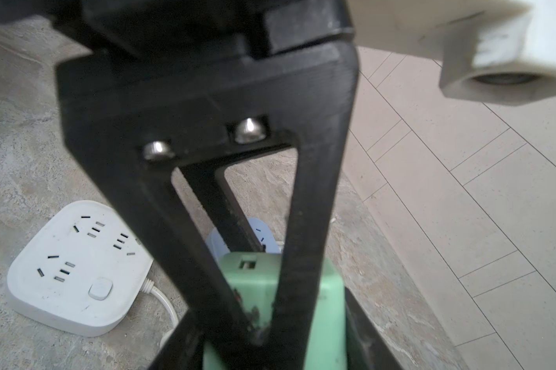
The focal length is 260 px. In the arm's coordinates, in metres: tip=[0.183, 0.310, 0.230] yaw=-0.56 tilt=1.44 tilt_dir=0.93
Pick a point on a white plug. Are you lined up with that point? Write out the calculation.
White plug: at (77, 274)
Spot straight below the gripper: below the image
Error right in the image ≈ -0.074 m
Error up in the image ≈ 0.082 m
Image right, in the arm's axes = (cos(yaw), sin(yaw)) = (cos(-0.56), sin(-0.56)) = (0.847, -0.531)
Image up, in the arm's axes = (-sin(yaw), cos(yaw)) = (0.531, 0.847)
Move = error right * image right + error up * image up = -0.074 * (0.847, -0.531) + 0.082 * (0.531, 0.847) = (-0.019, 0.109) m
Goal = tip + move = (0.183, 0.310) + (-0.019, 0.109) = (0.164, 0.419) m
Length of the move = sqrt((-0.019)^2 + 0.109^2) = 0.111 m
Lined up (within 0.02 m)? 0.111 >= 0.02, so no
